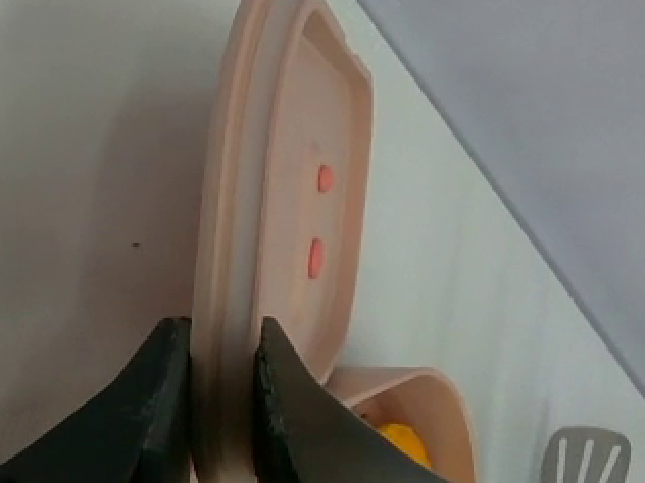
* **larger camera distance point (11, 237) or point (78, 471):** point (11, 237)
* **camera range to point (611, 58) (centimetres):** 35.4
* **more distant: point (582, 19) or point (72, 398):** point (582, 19)
* **farther from lens, point (558, 457) or point (421, 25):** point (558, 457)
* **est. distance point (582, 19) to point (78, 471) (centimetres):** 31.1
